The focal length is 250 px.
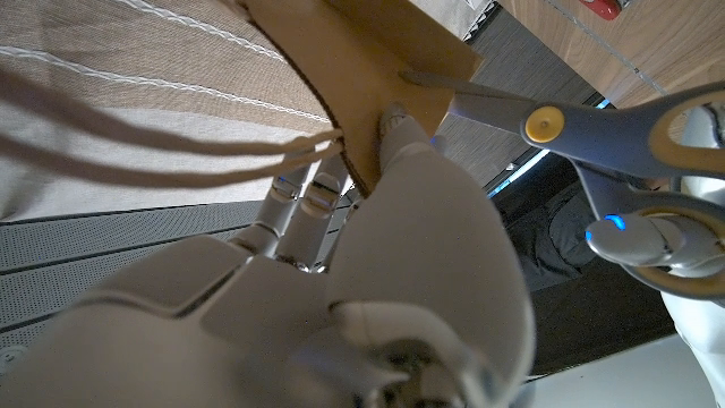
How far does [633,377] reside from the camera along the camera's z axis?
4.675 feet

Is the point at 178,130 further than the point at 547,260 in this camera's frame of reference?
No

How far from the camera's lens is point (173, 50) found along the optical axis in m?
0.41

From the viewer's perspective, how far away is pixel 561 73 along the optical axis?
5.503 feet

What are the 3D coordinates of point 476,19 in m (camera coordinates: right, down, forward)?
(0.367, -0.597, 0.845)

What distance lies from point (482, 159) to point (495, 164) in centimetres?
10.8

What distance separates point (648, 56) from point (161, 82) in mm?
763

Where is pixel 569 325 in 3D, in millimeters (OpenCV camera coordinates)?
(1429, 741, 1780)

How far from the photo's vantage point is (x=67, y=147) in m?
0.42

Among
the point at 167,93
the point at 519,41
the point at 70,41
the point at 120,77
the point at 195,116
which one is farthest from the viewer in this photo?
the point at 519,41

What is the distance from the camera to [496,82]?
1860 millimetres

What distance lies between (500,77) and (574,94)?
18.83 inches

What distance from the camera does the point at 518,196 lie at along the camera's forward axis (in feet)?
6.22

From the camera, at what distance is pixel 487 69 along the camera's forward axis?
1875mm

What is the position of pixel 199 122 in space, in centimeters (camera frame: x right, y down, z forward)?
(-35.0, -17.3, 52.9)

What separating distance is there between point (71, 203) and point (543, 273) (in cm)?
187.3

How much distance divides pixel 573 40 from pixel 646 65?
168 millimetres

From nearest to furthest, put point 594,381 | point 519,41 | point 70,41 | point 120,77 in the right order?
point 70,41, point 120,77, point 594,381, point 519,41

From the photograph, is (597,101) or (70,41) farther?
(597,101)

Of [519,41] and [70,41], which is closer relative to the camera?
[70,41]

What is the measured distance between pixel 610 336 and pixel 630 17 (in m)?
2.09

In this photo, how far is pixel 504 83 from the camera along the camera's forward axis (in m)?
1.84

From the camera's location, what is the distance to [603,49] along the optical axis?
1.471 ft
